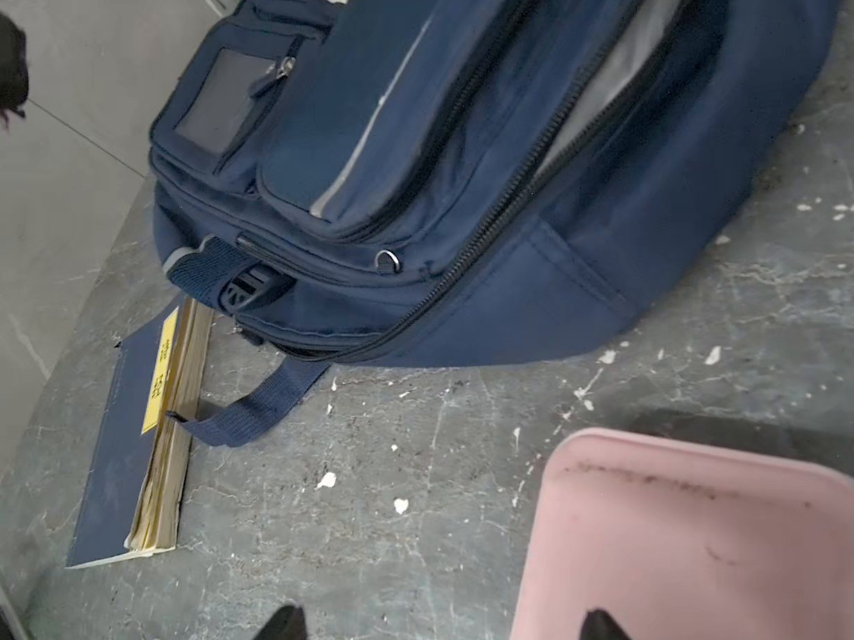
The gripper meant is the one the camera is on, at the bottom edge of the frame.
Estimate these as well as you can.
Prompt: fingertips to the bag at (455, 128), forward component along the gripper's axis only in centimetres?
Response: 13.6 cm

Prompt: How much should the claw move across and up or down to aim at the bag in centimetres?
Response: Right by 0.7 cm and up by 8.2 cm

Prompt: Is the pink case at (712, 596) on the gripper's right or left side?
Response: Right

Prompt: fingertips to the pink case, forward component along the gripper's axis only in centimetres?
Response: 2.2 cm

